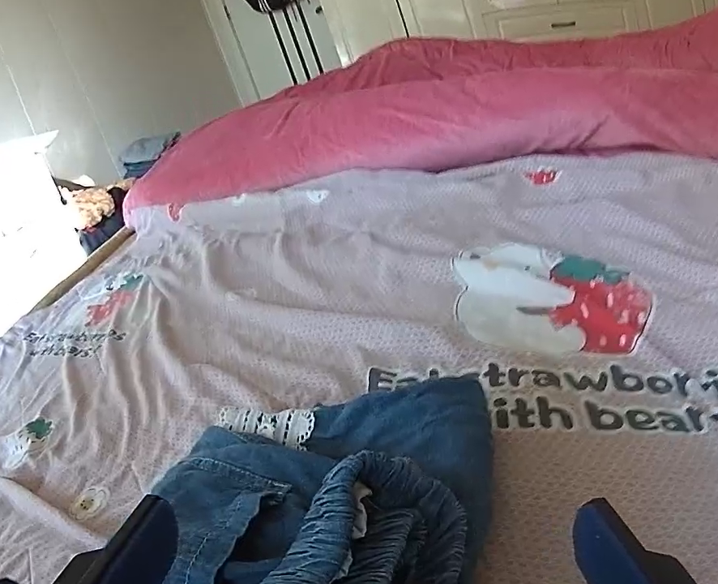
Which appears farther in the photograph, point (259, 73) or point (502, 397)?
point (259, 73)

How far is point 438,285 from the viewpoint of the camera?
1.276ft

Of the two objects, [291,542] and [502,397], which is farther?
[502,397]

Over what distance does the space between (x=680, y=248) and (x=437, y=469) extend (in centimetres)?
27.6

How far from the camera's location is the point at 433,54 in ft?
4.446

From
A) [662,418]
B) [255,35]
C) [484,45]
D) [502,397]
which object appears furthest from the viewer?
[255,35]

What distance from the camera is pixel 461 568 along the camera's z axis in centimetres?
15.6

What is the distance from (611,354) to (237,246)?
462 mm

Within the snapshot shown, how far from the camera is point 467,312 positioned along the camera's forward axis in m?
0.348

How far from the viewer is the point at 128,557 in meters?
0.079

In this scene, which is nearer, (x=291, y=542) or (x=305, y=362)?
(x=291, y=542)

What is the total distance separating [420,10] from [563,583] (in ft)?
8.729

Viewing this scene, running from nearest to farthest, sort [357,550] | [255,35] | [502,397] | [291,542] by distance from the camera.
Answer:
[357,550] → [291,542] → [502,397] → [255,35]

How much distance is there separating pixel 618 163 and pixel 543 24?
2.154 m

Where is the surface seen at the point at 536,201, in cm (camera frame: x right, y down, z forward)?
(17.1, -9.2, 45.8)

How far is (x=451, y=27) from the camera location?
2.293 meters

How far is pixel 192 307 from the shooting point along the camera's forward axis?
50.5 centimetres

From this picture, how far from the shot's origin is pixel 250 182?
76.5cm

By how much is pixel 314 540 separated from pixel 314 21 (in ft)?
11.103

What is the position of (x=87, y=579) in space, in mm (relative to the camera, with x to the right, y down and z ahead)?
(-49, 49, 68)

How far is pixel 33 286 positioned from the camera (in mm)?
1438

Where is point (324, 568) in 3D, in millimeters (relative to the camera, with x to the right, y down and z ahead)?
(-12, 88, 142)

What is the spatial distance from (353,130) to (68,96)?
6.746 feet
